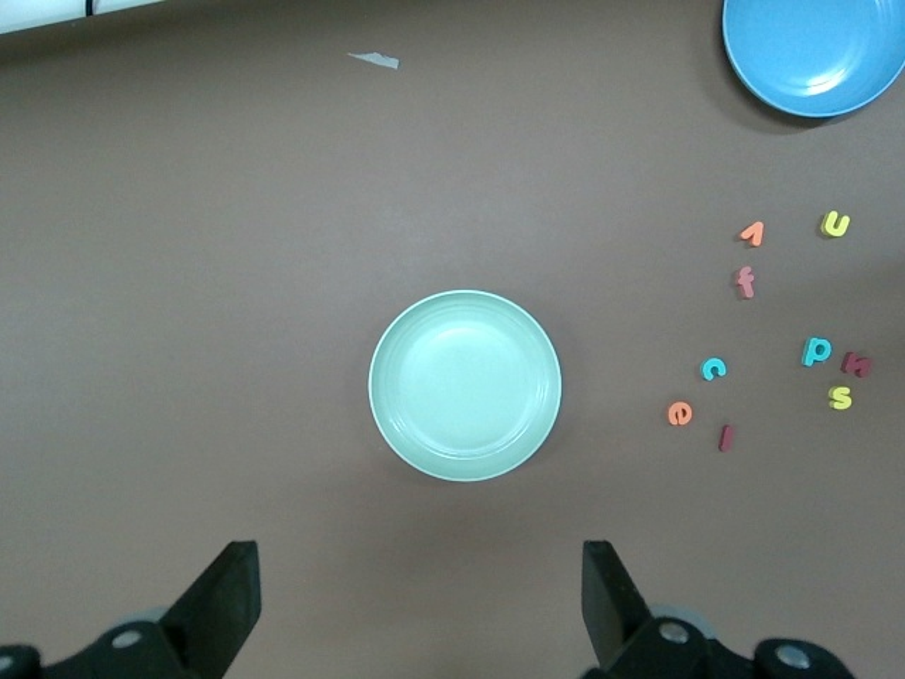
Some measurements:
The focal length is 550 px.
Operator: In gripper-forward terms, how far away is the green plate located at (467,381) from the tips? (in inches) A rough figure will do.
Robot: 16 inches.
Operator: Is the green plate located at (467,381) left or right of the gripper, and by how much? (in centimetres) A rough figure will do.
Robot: 2 centimetres right.
